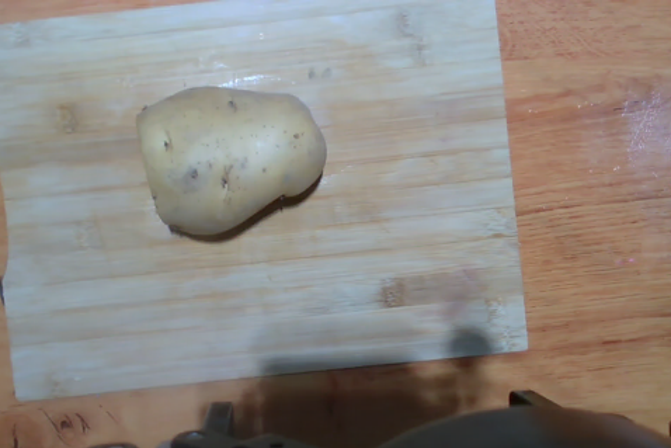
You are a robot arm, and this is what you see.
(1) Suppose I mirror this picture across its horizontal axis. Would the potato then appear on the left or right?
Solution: left
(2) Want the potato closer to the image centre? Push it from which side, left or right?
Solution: left
